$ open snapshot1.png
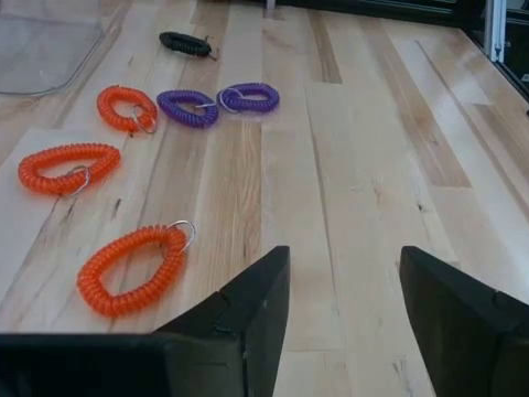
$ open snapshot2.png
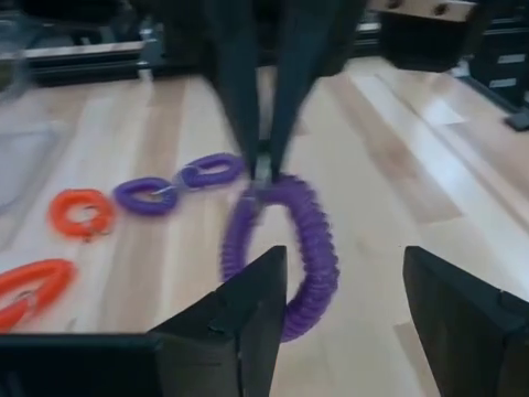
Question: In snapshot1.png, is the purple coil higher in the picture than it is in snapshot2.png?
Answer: yes

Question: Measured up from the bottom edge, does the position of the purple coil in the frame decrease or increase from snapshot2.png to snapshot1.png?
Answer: increase

